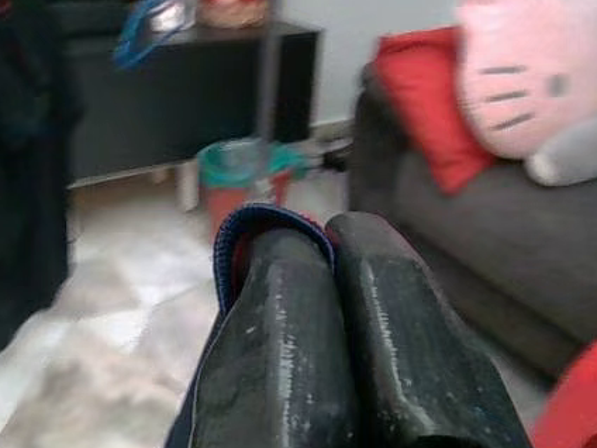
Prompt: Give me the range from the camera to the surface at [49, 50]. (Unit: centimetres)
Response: 90.5 cm

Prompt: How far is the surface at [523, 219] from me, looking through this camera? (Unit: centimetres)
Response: 105.8 cm

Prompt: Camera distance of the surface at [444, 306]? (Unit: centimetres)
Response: 7.2 cm

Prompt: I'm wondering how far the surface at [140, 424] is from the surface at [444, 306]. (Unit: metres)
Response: 1.044 m

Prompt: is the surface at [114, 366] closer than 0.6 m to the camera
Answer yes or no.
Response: No

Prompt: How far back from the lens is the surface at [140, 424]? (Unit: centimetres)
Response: 100.5 cm

